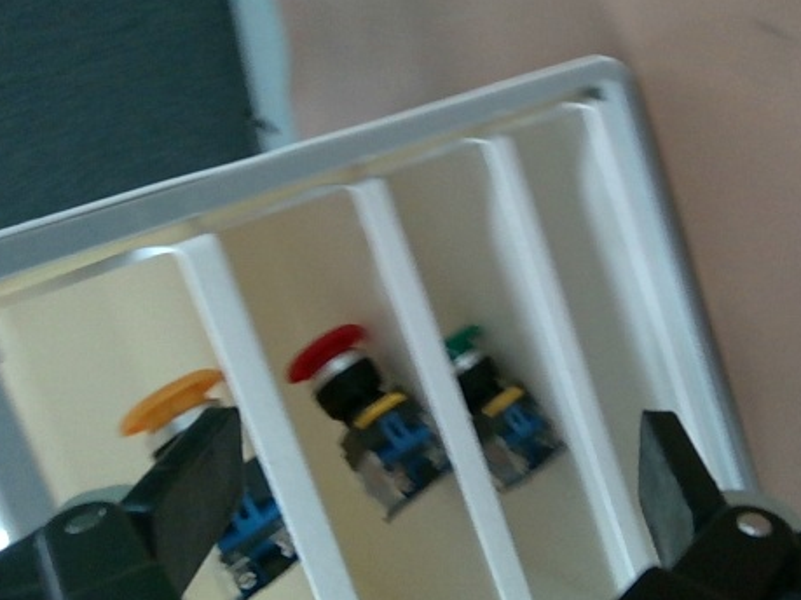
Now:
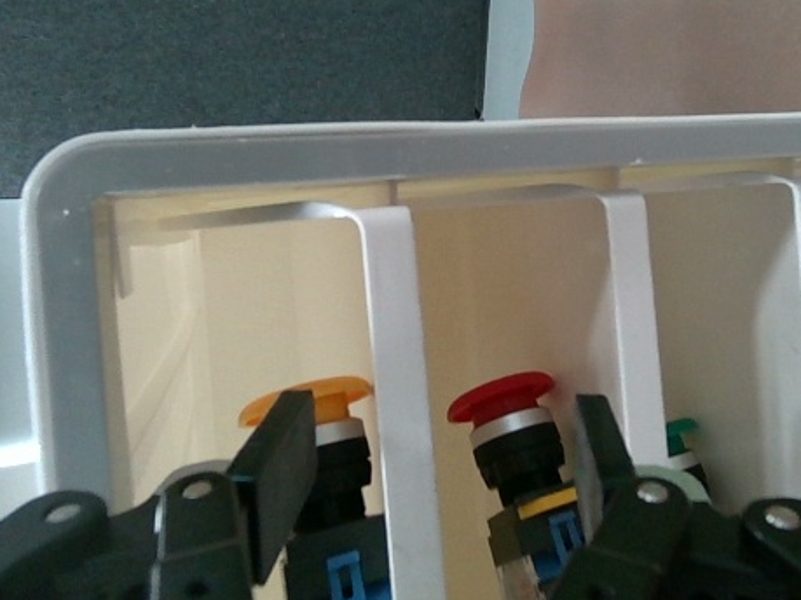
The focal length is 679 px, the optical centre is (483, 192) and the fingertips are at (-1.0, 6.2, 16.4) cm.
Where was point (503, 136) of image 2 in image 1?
[263, 167]
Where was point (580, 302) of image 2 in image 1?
[361, 265]
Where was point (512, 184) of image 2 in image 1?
[284, 194]
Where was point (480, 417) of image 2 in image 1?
[313, 371]
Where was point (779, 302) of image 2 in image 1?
[501, 224]
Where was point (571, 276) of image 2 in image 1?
[350, 248]
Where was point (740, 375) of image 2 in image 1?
[494, 283]
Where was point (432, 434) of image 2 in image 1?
[280, 395]
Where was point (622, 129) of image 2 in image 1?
[350, 138]
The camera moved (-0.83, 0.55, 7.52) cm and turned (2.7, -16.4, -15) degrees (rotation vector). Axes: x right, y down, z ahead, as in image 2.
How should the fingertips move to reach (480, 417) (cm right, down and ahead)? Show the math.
Same point in image 1: (313, 371)
Lens distortion: small
With the camera's turn undone = (313, 371) rotated by (-2.7, 16.4, 15) degrees = (465, 374)
Parallax in y = 374 - 417 = -43 px
Pixels from centre = 374 - 192 = 182 px
Depth = (focal length · move down - pixels from centre · move ahead) / parallax = (679 · 0.55 - 182 · 7.52) / (-43) = (373.45 - 1368.64) / (-43) = -995.19 / (-43) = 23.1 cm
Right of the camera = (x - centre x) · depth / focal length = (480 - 483) · 23.1 / 679 = -0.1 cm
Down from the camera = (y - centre y) · depth / focal length = (417 - 192) · 23.1 / 679 = 7.7 cm
Offset = (right, down, depth) - fingertips = (-0.1, 7.7, 23.1) - (-1.0, 6.2, 16.4) = (0.9, 1.5, 6.7) cm
Would closing now pinch that exact spot? no
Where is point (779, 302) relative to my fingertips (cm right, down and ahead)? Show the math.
Same point in image 1: (501, 224)
Lens distortion: small
With the camera's turn undone = (501, 224) rotated by (-2.7, 16.4, 15) degrees = (687, 288)
Parallax in x = 687 - 779 = -92 px
Pixels from centre = 687 - 483 = 204 px
Depth = (focal length · move right - pixels from centre · move ahead) / parallax = (679 · (-0.83) - 204 · 7.52) / (-92) = (-563.57 - 1534.08) / (-92) = -2097.65 / (-92) = 22.8 cm
Right of the camera = (x - centre x) · depth / focal length = (779 - 483) · 22.8 / 679 = 9.9 cm
Down from the camera = (y - centre y) · depth / focal length = (302 - 192) · 22.8 / 679 = 3.7 cm
Offset = (right, down, depth) - fingertips = (9.9, 3.7, 22.8) - (-1.0, 6.2, 16.4) = (10.9, -2.5, 6.4) cm
Would closing now pinch that exact spot? no
